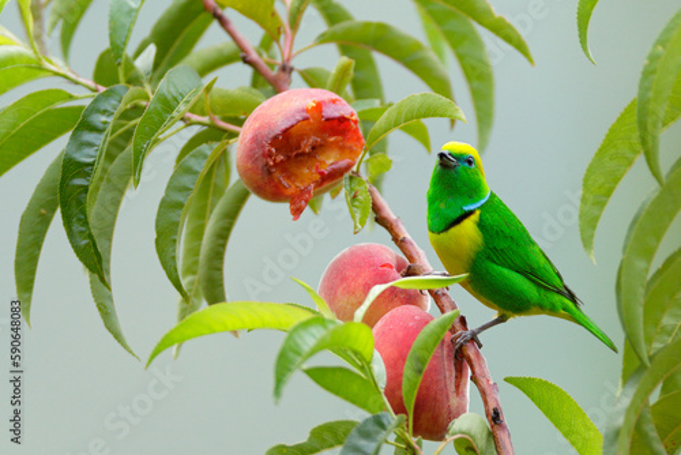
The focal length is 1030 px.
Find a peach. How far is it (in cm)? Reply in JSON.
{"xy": [435, 373], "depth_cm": 46.2}
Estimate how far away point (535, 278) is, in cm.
51.9
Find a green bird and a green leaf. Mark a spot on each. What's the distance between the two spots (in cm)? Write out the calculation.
Green bird: pixel (493, 248), depth: about 52.1 cm
Green leaf: pixel (83, 175), depth: about 47.6 cm
Offset across the image: about 19.8 cm
Depth offset = 52.1 - 47.6 = 4.5 cm
Total distance = sqrt(offset across the image^2 + depth offset^2) = sqrt(19.8^2 + 4.5^2) = 20.3 cm
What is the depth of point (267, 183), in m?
0.496
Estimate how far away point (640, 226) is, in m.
0.368
